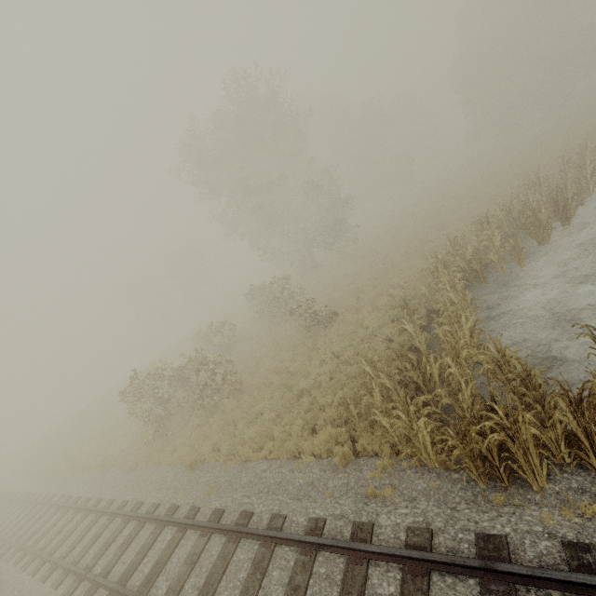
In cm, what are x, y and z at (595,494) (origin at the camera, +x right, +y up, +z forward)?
(427, -283, 428)

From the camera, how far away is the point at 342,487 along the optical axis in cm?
658

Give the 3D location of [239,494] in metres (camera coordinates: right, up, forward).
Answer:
(-1.57, -5.28, 8.03)

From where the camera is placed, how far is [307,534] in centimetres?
583

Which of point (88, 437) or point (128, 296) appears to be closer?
point (88, 437)

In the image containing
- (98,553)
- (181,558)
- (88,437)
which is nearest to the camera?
(181,558)

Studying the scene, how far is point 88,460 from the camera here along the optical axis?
1706cm

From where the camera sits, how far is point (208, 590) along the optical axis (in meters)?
5.91

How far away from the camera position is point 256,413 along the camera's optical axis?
1178 centimetres

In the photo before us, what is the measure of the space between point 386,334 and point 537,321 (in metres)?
4.65

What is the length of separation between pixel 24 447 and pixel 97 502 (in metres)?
31.4

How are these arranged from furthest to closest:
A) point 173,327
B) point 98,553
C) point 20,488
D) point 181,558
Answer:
point 173,327 → point 20,488 → point 98,553 → point 181,558

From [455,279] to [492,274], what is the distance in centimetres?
376

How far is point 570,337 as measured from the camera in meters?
7.66

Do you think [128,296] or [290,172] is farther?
[128,296]

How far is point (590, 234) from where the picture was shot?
1116 cm

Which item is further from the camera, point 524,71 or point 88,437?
point 524,71

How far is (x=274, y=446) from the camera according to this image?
9352 millimetres
